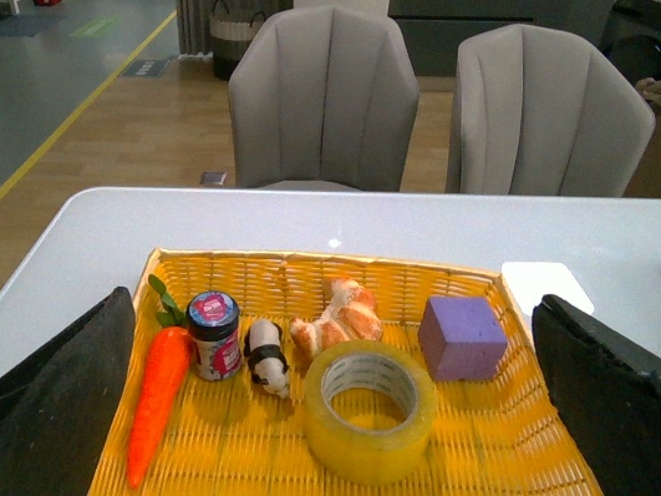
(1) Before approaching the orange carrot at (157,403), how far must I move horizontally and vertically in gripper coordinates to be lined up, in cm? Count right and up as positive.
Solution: -11.6, -29.0
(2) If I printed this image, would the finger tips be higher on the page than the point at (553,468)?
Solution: yes
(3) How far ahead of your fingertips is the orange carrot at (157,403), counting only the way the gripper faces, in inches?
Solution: 8.0
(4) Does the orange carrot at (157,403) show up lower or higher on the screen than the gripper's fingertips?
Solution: lower
